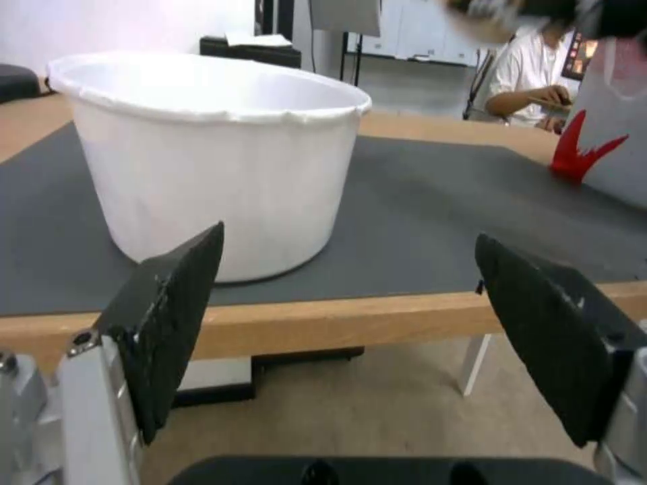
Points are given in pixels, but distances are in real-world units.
The distance separating the spot at pixel (572, 172) and the spot at pixel (355, 339) is roughly 53.0 centimetres.
Between the spot at pixel (313, 427) and the spot at pixel (572, 172), the one lying at greater depth is the spot at pixel (313, 427).
In camera coordinates, the spot at pixel (325, 372) has a depth of 128.1 centimetres.
The Euclidean distance from the spot at pixel (313, 427) to the spot at pixel (608, 318) measures 112.6 centimetres.
The camera's distance to the spot at pixel (608, 318) comes out to 8.1 centimetres.
The vector from the spot at pixel (325, 372) to the spot at pixel (381, 377) has a length of 22.2 centimetres.
